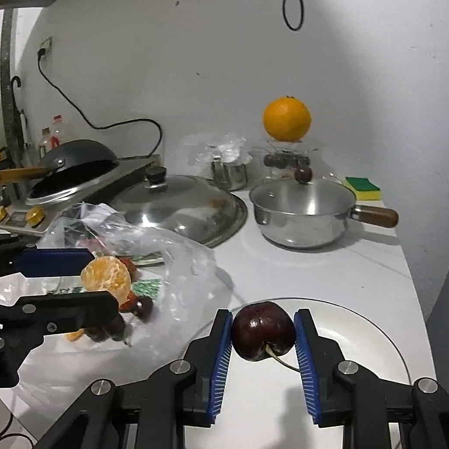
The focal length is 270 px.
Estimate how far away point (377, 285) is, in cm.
31.7
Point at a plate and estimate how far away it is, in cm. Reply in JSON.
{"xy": [375, 339], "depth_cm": 21.1}
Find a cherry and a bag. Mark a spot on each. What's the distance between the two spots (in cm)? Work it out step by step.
Cherry: pixel (263, 331), depth ≈ 10.7 cm
Bag: pixel (187, 261), depth ≈ 29.1 cm
Gap in the image plane ≈ 8.6 cm
Depth gap = 29.1 - 10.7 = 18.4 cm
Distance = √(gap in the image plane² + depth gap²) = √(8.6² + 18.4²) = 20.3 cm
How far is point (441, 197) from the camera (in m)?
0.583
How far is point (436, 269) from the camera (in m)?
0.685
